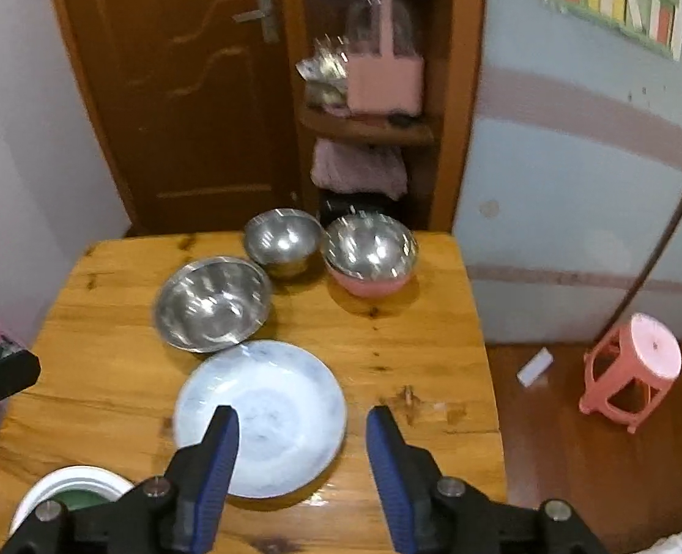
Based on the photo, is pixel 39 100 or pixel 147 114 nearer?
pixel 39 100

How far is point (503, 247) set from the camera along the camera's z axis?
0.922 meters

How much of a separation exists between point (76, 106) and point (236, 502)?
1.547 m

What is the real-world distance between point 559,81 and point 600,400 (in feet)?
3.170

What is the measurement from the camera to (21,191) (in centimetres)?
88.4

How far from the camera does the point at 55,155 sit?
1.043 meters

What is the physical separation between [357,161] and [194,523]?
3.730 ft

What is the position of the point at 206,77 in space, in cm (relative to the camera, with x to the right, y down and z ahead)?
(-46.9, -75.0, 118.0)

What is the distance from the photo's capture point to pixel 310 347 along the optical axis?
44.6 cm

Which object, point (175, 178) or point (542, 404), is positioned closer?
point (542, 404)

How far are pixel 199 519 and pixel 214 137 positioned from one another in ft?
4.981

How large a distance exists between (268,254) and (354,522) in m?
0.359

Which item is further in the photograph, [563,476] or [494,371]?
[494,371]

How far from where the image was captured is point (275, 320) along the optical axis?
0.475 m

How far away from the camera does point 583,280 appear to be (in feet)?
3.259

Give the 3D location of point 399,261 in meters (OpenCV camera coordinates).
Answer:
(0.075, -0.021, 0.479)

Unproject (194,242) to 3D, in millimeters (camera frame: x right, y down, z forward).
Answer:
(-243, -61, 591)

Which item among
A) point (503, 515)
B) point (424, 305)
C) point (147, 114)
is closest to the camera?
point (503, 515)

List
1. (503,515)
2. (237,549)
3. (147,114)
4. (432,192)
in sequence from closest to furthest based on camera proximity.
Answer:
(503,515) < (237,549) < (432,192) < (147,114)

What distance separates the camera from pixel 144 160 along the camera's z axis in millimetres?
1416

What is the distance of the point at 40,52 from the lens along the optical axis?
0.832 meters

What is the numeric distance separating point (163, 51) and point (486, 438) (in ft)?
4.833

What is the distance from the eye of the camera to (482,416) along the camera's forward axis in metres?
0.379
